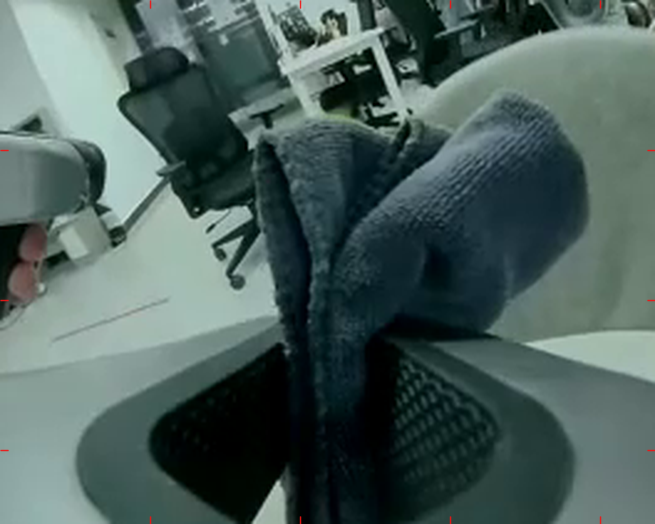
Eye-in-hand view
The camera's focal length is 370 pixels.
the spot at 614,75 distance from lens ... 0.20 metres.
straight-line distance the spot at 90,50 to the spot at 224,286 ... 3.20 metres.
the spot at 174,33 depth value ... 3.86 metres.
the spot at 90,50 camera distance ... 3.09 metres.
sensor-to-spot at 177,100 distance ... 1.68 metres.
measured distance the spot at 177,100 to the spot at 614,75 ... 1.89 metres.
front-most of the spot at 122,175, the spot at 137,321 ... The spot at 137,321.
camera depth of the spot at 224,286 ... 1.86 metres.
